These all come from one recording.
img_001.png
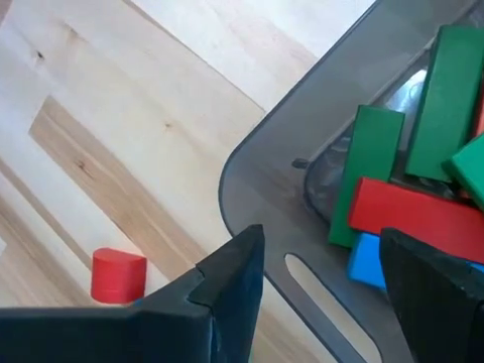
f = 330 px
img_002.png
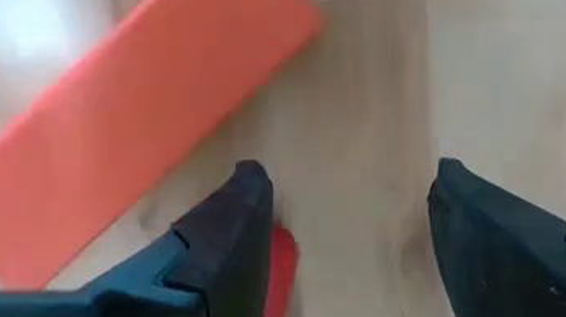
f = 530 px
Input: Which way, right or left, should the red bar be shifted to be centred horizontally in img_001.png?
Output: Left
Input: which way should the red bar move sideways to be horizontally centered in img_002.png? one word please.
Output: Right
